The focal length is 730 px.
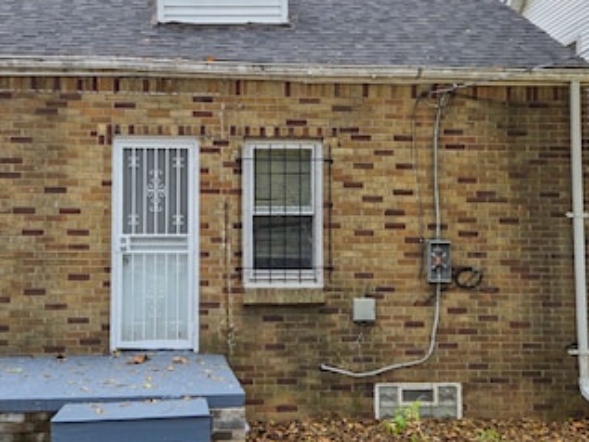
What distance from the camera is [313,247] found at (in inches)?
283

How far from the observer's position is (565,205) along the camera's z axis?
292 inches

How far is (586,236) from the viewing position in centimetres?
744

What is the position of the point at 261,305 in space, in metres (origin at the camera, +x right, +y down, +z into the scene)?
(-0.32, 0.80, 6.97)

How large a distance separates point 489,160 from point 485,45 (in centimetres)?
126

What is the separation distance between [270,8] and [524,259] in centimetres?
372

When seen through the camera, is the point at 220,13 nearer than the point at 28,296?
No

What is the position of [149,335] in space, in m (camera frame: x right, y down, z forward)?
(-1.38, 1.09, 6.92)

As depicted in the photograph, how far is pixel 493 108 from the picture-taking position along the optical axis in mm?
7392

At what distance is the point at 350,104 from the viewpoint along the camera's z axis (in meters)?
7.21

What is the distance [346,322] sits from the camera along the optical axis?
710 centimetres

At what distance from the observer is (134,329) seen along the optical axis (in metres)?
6.89

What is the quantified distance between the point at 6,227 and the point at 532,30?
5.78 metres

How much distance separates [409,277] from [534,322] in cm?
130

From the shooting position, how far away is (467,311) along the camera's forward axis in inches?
286

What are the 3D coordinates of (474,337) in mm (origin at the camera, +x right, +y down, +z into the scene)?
(1731, 1123, 7258)

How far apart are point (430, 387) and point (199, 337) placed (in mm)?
2263

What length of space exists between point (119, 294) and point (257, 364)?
1.46m

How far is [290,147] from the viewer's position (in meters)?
7.21
